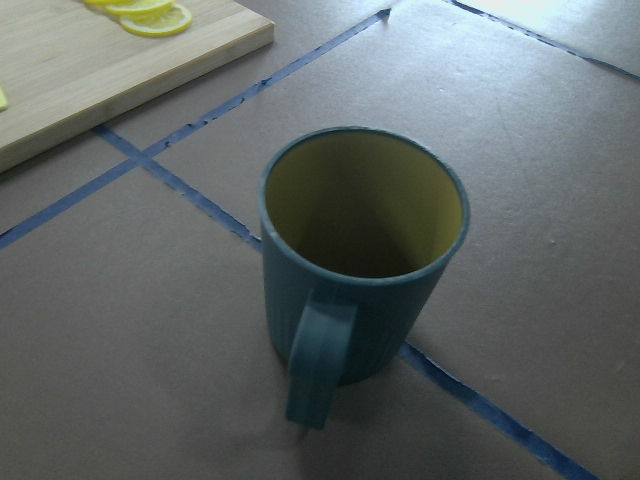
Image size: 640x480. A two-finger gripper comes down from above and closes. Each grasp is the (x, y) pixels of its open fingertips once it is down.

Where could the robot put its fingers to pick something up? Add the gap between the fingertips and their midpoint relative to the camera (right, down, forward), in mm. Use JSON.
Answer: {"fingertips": [[239, 236], [445, 312]], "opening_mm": 90, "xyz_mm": [7, 12, 190]}

